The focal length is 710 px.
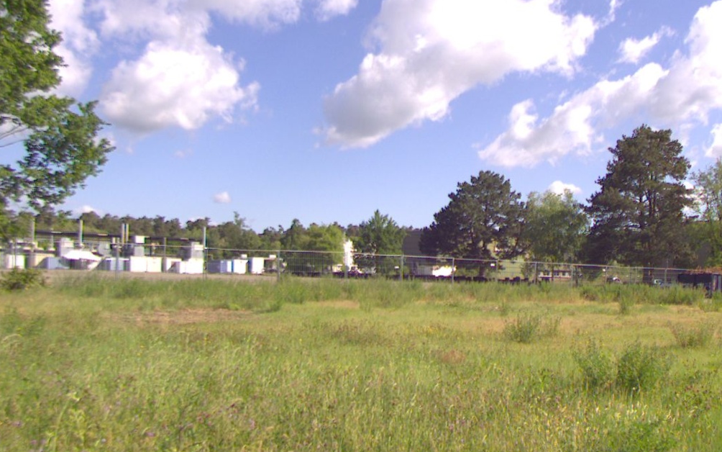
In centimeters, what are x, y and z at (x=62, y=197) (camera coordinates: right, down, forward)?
(-1002, -87, 2525)

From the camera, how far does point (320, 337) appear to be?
13.0 metres

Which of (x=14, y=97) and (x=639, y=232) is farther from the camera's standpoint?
(x=639, y=232)

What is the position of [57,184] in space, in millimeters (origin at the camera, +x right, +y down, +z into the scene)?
(-9868, -1262, 24524)

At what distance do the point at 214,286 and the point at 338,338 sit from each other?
13.0 m

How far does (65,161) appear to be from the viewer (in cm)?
2388

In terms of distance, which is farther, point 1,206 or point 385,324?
point 1,206

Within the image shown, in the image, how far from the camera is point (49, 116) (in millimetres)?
22725

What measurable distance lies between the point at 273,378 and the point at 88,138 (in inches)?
745

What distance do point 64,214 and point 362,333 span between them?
47.0ft

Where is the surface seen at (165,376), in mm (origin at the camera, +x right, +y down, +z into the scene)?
(-1628, 1218, 6094)

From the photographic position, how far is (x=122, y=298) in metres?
20.1

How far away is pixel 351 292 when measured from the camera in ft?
90.5

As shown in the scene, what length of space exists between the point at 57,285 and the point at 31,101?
5.86 m

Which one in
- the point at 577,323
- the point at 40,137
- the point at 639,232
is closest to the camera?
the point at 577,323

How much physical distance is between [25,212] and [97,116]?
149 inches

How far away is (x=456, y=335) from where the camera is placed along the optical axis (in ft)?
47.1

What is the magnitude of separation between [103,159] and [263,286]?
22.1 feet

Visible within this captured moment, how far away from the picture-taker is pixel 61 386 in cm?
563

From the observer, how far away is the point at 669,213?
76838 mm

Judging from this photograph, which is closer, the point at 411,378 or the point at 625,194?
the point at 411,378

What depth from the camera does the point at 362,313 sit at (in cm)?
1872

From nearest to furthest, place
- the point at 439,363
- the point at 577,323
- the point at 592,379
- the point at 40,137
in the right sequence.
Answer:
the point at 592,379
the point at 439,363
the point at 577,323
the point at 40,137
